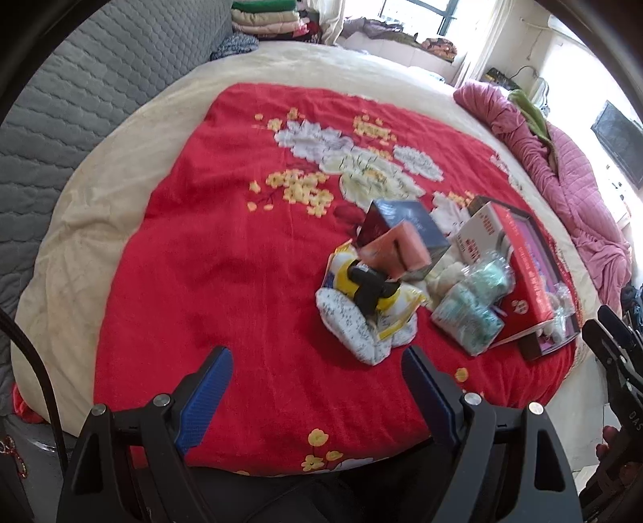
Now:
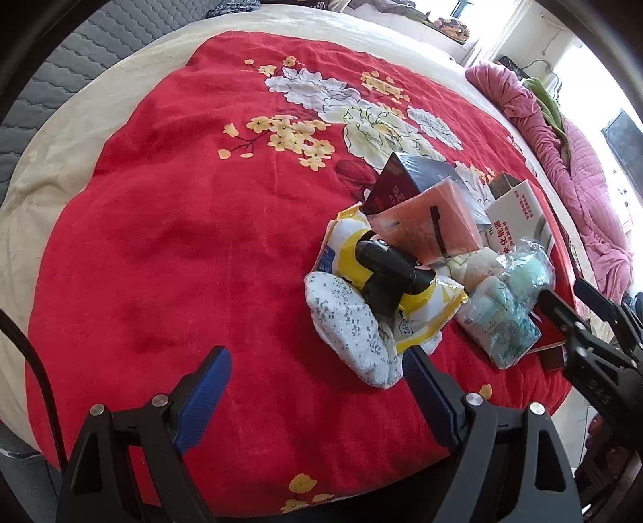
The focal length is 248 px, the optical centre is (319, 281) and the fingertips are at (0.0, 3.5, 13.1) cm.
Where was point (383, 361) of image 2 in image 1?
[369, 344]
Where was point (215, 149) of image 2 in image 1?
[245, 203]
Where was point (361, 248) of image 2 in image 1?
[350, 271]
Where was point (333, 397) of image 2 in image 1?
[337, 370]
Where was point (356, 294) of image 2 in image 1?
[349, 301]
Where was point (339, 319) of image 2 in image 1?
[337, 315]
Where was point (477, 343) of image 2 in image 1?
[449, 335]
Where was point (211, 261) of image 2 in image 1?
[252, 285]
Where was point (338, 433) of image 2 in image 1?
[342, 397]
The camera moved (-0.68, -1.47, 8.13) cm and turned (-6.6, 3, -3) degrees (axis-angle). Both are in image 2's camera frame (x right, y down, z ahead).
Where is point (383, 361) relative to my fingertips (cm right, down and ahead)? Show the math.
Match in image 1: (369, 344)
Lens distortion: small
Corrected for the turn = (369, 344) rotated by (6.6, -3, 3) degrees = (352, 316)
Disparity in y = 316 - 361 = -45 px
Pixels from centre = 316 - 281 = 35 px
Depth = (focal length * move down - pixels from centre * move ahead) / disparity = (248 * (-1.47) - 35 * 8.13) / (-45) = (-364.56 - 284.55) / (-45) = -649.11 / (-45) = 14.4 cm
Right of the camera: about 4.0 cm
Down from the camera: about 5.0 cm
From the fingertips = (right, down, depth) - fingertips = (4.0, 5.0, 14.4) - (0.0, 3.5, 13.1) = (4.0, 1.5, 1.3) cm
Between the fingers? maybe
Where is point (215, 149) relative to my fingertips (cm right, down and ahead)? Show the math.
Match in image 1: (245, 203)
Lens distortion: too large to triangulate
Depth by eye: about 18.6 cm
Right of the camera: about -9.4 cm
Down from the camera: about -11.9 cm
From the fingertips = (right, down, depth) - fingertips = (-9.4, -11.9, 18.6) - (0.0, 3.5, 13.1) = (-9.4, -15.4, 5.5) cm
Between the fingers? no
